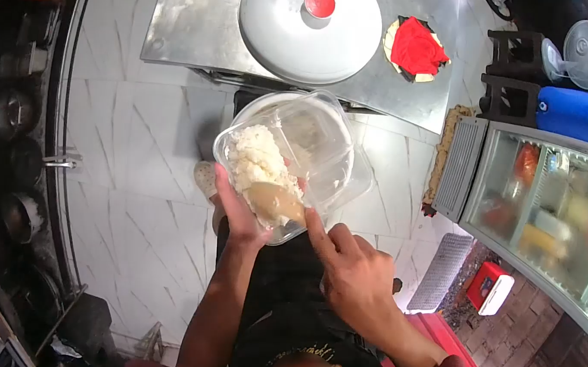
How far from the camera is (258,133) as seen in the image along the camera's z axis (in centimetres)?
38.0

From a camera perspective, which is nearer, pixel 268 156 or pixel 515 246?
pixel 268 156

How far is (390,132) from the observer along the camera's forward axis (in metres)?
1.36

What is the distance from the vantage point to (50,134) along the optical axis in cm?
87.1

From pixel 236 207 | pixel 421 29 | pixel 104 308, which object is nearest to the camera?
pixel 236 207

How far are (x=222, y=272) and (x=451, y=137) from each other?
1471 millimetres

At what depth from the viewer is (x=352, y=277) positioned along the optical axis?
273 mm

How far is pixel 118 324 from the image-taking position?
4.703 ft

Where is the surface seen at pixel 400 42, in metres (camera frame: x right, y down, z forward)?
(0.226, -0.292, 0.462)

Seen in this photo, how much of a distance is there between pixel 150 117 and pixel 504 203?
1.81 m

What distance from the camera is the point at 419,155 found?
1.42 meters

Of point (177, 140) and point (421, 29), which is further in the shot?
point (177, 140)

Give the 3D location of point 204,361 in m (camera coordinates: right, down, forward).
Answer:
(-0.131, 0.272, 0.318)

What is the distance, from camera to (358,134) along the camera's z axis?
134.7cm

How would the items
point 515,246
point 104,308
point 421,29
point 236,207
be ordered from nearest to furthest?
point 236,207 < point 421,29 < point 515,246 < point 104,308

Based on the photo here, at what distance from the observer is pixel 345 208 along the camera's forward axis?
1433 mm

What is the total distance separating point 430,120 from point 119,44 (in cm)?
139.3

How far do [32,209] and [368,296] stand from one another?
4.933 feet

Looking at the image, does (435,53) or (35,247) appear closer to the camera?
(435,53)

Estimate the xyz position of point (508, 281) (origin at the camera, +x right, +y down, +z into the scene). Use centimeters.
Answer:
(210.0, 90.7, 177.7)

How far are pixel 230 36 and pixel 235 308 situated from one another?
1.559 feet

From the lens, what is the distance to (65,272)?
1093 millimetres

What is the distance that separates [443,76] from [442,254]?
1.52 meters
